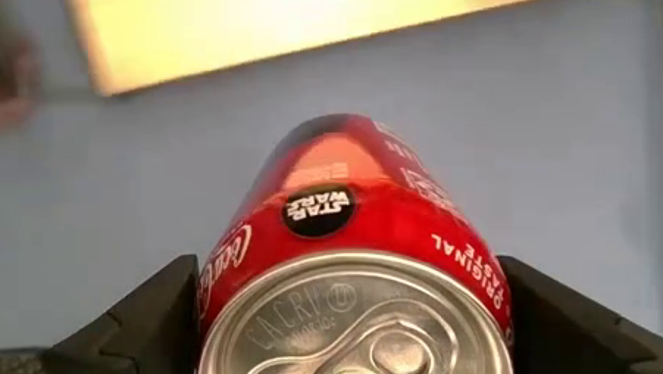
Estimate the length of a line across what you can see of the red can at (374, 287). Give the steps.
Physical span ~ 5.4 cm
Opposite edges: (199, 287), (506, 287)
Apparent span = 506 - 199 = 307 px
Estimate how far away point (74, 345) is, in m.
0.064
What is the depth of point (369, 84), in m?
0.311
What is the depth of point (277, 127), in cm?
29.9
